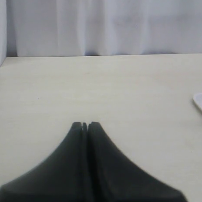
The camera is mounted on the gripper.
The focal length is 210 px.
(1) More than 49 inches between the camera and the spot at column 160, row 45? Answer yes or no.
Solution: No
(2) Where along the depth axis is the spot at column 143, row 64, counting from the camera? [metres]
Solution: 0.652 metres
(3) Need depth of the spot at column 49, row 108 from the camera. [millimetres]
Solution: 463 millimetres
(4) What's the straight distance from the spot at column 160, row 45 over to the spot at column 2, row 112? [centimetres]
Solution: 51.9 centimetres
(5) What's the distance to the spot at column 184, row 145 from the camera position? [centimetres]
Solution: 39.2 centimetres
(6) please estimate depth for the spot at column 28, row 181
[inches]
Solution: 2.3 inches
